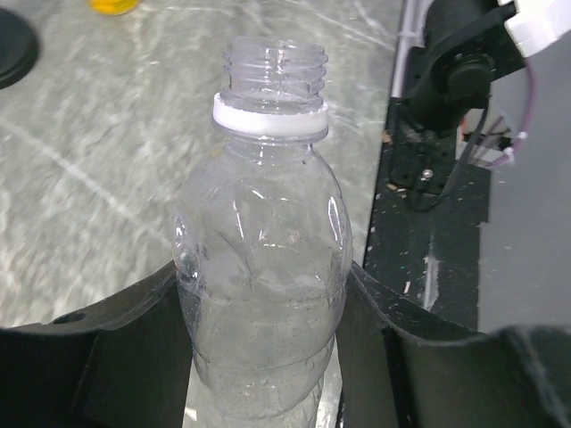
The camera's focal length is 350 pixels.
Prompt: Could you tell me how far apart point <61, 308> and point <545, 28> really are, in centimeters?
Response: 45 centimeters

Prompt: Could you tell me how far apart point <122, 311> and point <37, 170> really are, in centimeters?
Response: 35 centimeters

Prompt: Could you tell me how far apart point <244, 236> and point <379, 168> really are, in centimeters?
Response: 32 centimeters

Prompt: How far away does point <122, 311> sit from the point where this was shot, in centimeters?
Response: 8 centimeters

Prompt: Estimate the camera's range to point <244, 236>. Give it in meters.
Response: 0.09 meters

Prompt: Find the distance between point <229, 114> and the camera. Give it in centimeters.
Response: 8 centimeters

